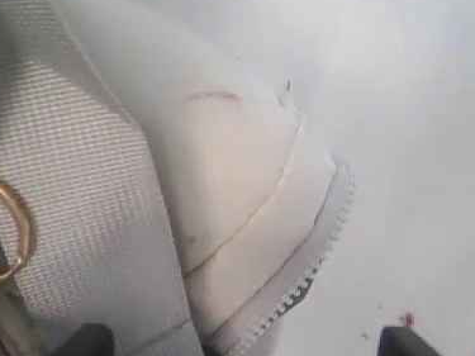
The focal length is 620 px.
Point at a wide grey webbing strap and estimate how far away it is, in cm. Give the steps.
Location: (47, 129)
Edges: (4, 178), (138, 129)
Apparent size = √((138 − 4)² + (178 − 129)²) = 143 px
True size ≈ 3.2 cm
Depth = focal length × true size / apparent size = 620 × 3.2 / 143 = 13.9 cm
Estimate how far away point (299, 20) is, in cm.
22.7
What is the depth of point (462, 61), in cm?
30.9
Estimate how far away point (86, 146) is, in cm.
14.3
